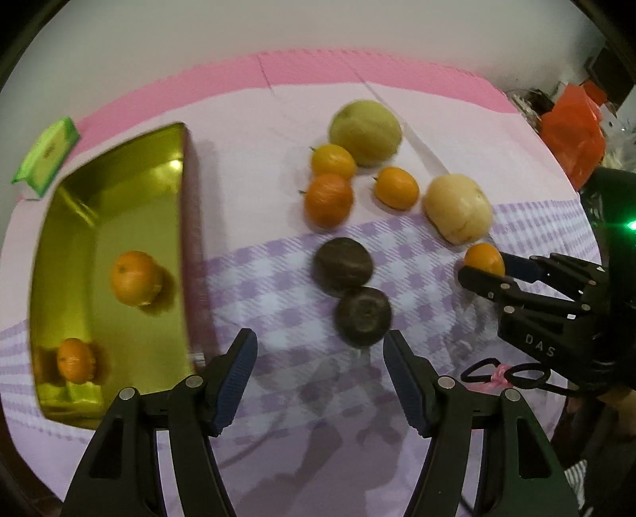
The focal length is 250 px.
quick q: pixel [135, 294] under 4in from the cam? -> no
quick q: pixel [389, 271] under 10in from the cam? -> yes
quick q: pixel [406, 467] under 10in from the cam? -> yes
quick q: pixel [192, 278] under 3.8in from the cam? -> no
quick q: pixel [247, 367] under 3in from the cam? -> no
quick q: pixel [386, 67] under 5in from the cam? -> no
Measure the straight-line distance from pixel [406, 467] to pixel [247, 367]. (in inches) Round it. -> 6in
